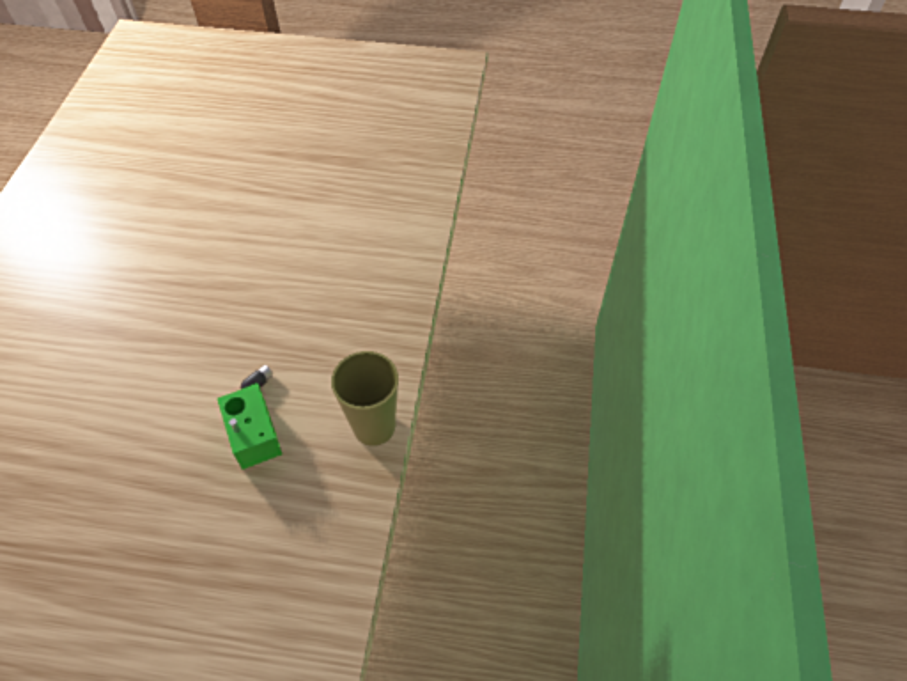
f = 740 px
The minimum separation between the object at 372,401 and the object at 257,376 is 0.12 metres.
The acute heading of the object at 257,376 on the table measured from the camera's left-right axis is 47°.
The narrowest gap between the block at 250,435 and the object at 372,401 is 0.08 metres.
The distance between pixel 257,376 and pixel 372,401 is 0.15 metres.
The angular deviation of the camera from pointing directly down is 34°.
